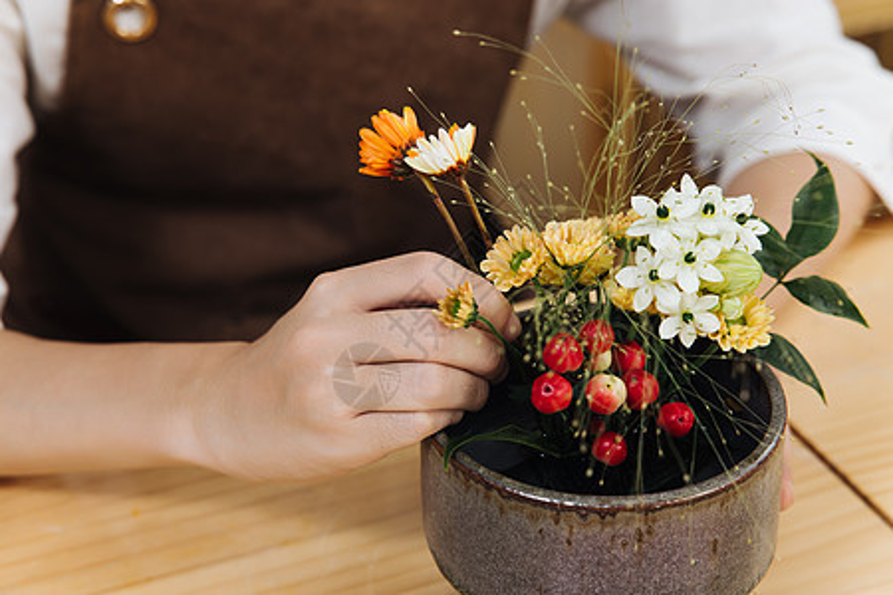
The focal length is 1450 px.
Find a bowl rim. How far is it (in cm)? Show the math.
Pixel: (636, 500)
Edges: (437, 469), (778, 445)
Size in pixels = √((778 − 437)² + (469 − 445)²) = 342 px
Real size ≈ 12.7 cm
Depth = focal length × real size / size in pixels = 1450 × 12.7 / 342 = 53.8 cm
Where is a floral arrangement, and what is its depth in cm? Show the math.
Pixel: (626, 310)
Edges: (364, 171), (820, 393)
Size in pixels = √((820 − 364)² + (393 − 171)²) = 507 px
Real size ≈ 19.2 cm
Depth = focal length × real size / size in pixels = 1450 × 19.2 / 507 = 54.9 cm
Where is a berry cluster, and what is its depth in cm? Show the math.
Pixel: (604, 385)
Edges: (544, 346), (679, 437)
Size in pixels = √((679 − 544)² + (437 − 346)²) = 163 px
Real size ≈ 6.1 cm
Depth = focal length × real size / size in pixels = 1450 × 6.1 / 163 = 54.3 cm
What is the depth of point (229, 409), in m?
0.662
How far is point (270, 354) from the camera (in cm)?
64.2
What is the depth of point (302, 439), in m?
0.633
